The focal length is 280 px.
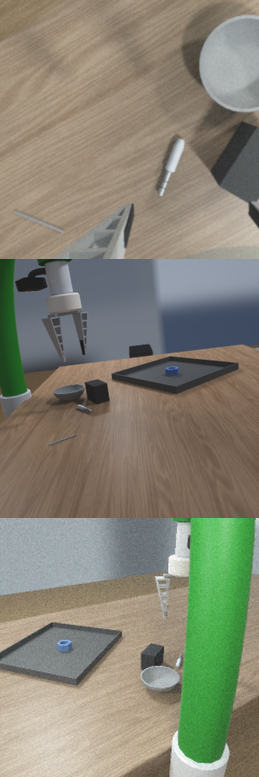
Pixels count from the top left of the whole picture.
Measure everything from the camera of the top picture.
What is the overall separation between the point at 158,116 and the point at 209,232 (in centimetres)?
14.3

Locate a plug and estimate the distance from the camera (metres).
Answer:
[171, 164], 0.288 metres

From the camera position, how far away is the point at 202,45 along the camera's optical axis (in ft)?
0.913

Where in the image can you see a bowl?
[246,63]

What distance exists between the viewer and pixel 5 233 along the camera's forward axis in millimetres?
331

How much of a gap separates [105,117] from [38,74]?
82 mm

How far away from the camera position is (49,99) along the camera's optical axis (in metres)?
0.304

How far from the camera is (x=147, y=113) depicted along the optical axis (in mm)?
294

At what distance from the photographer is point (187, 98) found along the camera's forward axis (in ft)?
0.943

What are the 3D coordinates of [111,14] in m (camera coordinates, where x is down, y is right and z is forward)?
(-0.117, -0.017, 0.285)

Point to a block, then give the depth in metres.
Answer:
[249,162], 0.241 metres

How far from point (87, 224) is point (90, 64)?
0.176 meters

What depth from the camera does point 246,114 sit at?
0.926 ft

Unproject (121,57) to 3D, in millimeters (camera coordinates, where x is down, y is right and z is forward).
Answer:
(-74, -8, 290)

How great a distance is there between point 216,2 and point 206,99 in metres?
0.098

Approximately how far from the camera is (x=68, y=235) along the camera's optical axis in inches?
12.71

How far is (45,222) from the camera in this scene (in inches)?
12.68
